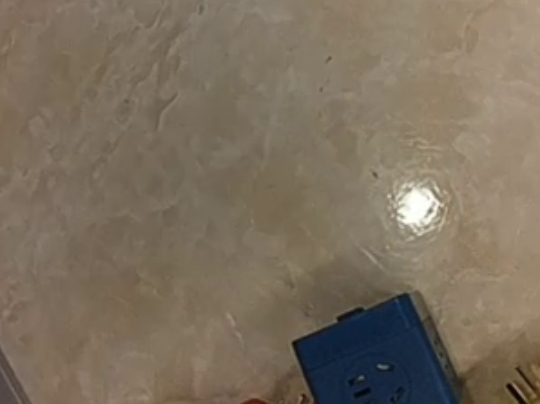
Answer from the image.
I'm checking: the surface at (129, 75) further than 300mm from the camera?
Yes
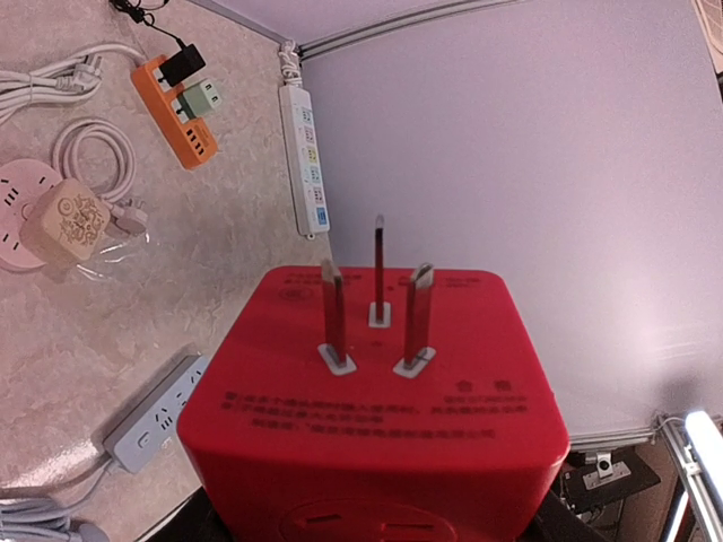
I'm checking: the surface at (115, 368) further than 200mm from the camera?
Yes
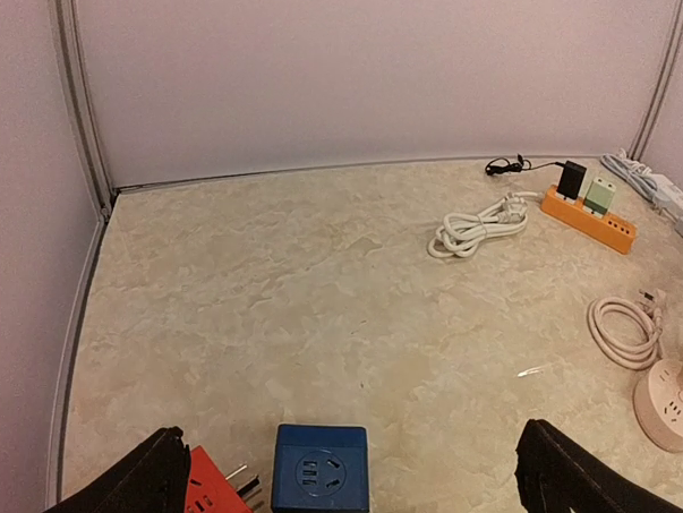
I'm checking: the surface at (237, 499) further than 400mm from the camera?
No
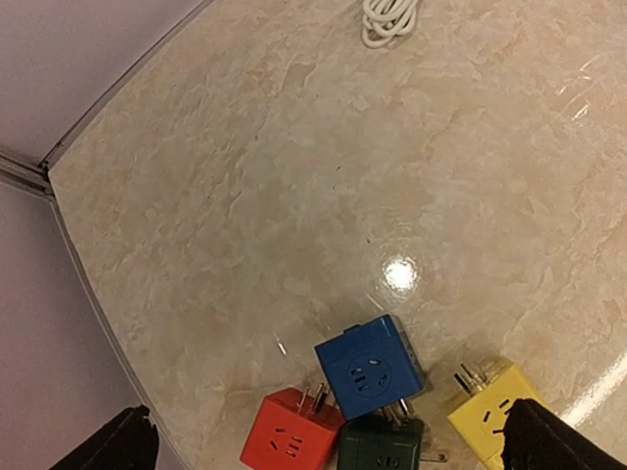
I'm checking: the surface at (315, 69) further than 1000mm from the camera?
No
